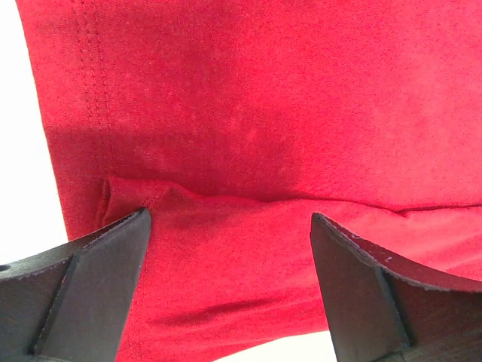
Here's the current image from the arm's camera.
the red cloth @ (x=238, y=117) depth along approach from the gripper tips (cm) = 3.9
